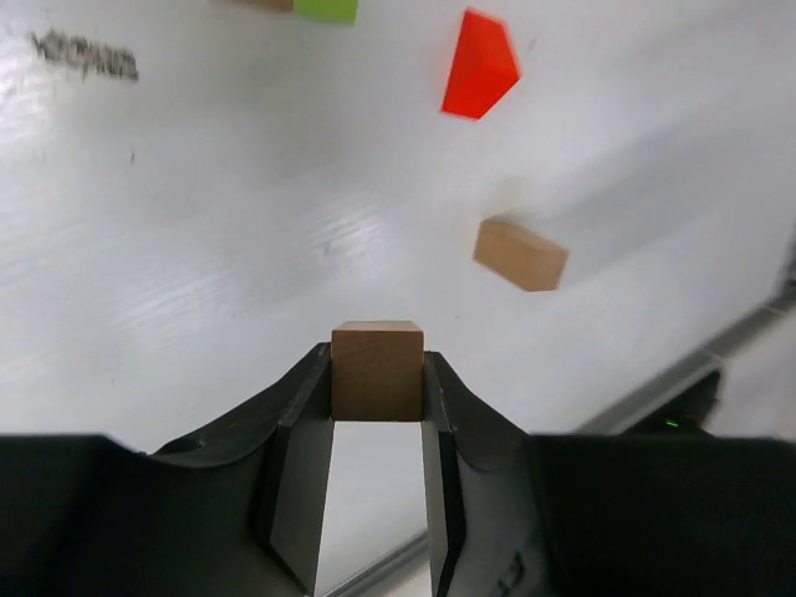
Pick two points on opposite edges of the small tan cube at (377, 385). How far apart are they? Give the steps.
True size: about 2.6 cm
Endpoints: (377, 322), (377, 421)
Size in pixels = 421 - 322 = 99 px
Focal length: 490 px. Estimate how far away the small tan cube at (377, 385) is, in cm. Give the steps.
Distance = focal length * true size / size in pixels = 490 * 2.6 / 99 = 12.9 cm
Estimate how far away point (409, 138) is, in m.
0.25
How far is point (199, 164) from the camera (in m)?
0.20
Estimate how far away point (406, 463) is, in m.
0.36
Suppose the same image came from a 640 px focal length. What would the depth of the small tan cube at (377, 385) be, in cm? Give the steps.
Distance = focal length * true size / size in pixels = 640 * 2.6 / 99 = 16.8 cm
